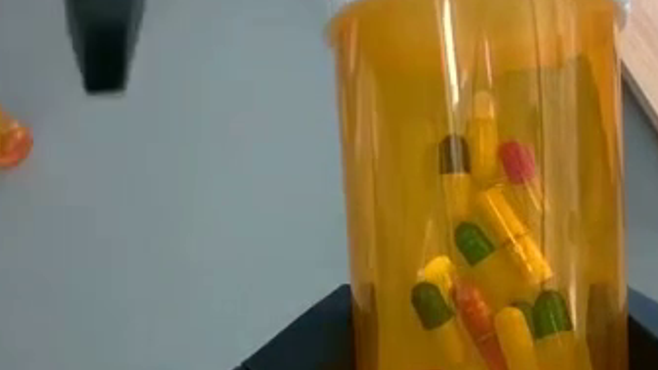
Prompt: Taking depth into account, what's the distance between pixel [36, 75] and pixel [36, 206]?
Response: Just about 0.122 meters.

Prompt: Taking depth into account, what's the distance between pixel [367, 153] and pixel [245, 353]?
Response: Just about 0.339 meters.

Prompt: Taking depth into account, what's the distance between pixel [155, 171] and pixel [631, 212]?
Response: Just about 0.330 meters.

